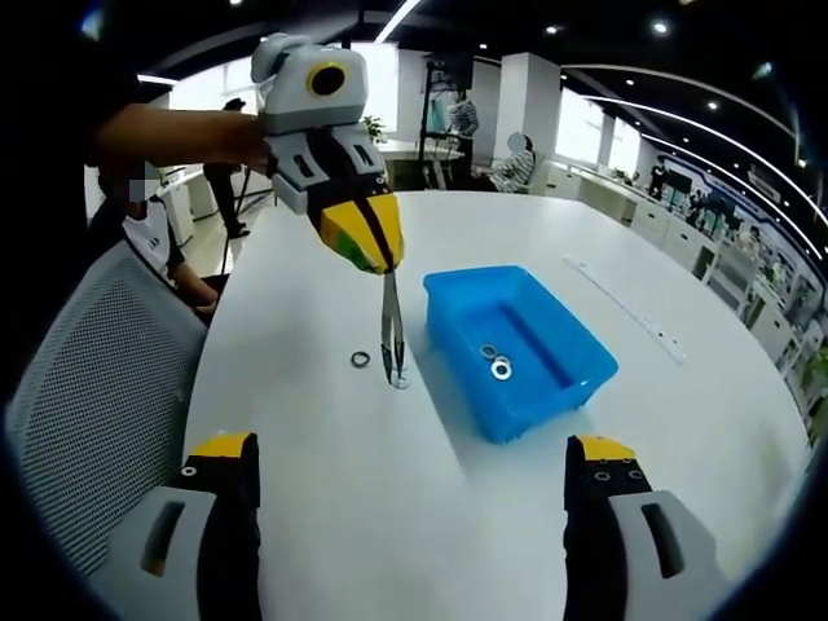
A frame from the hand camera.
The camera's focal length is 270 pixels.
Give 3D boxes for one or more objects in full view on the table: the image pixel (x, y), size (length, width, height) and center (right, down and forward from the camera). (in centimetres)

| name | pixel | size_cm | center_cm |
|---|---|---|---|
| blue plastic bin | [558, 365] | [17.4, 12.8, 5.3] | [9.0, 2.8, 23.6] |

